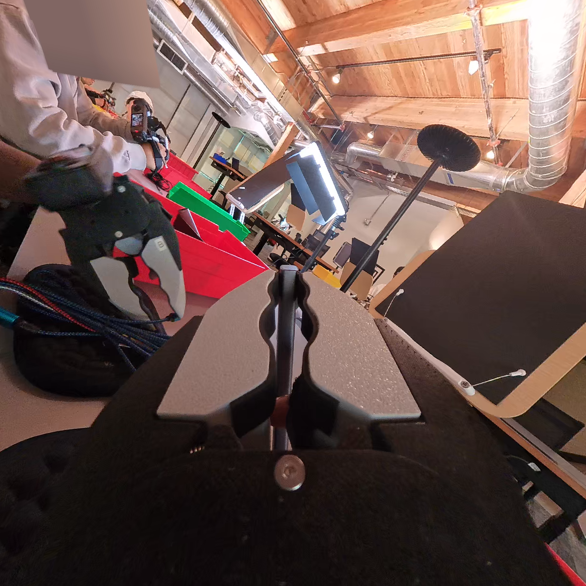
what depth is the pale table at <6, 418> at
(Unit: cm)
16.5 centimetres
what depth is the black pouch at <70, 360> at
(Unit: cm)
20.6 centimetres
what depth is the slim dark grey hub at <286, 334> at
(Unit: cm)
13.4 centimetres
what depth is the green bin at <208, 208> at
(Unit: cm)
91.0 centimetres
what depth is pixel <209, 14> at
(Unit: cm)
352.4 centimetres
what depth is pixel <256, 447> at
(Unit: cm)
15.2 centimetres
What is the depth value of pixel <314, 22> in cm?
364.2 centimetres
